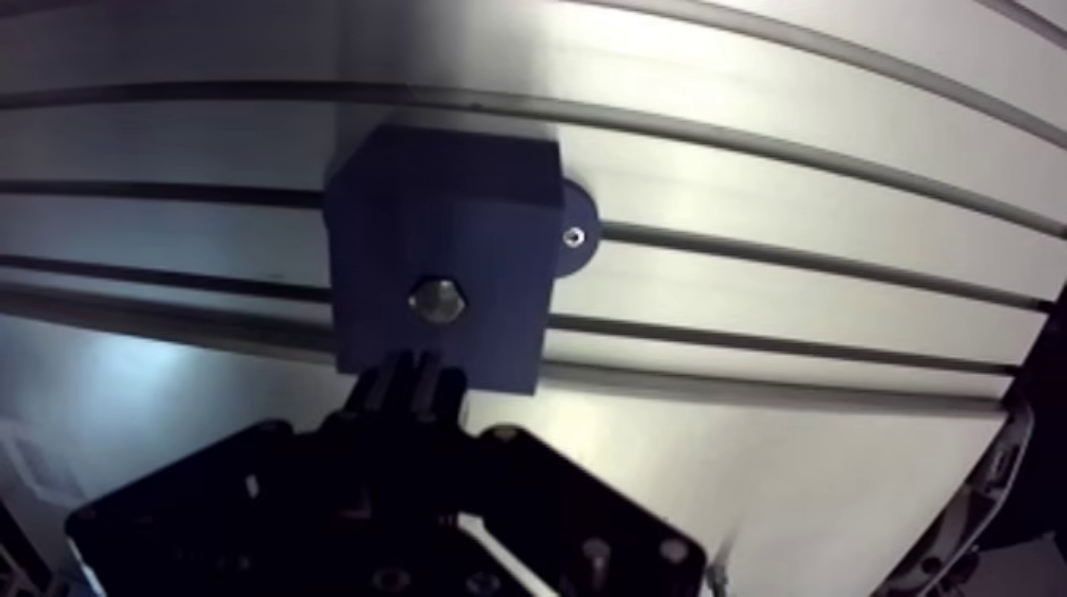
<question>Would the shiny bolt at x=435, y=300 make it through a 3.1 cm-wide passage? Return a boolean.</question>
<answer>True</answer>
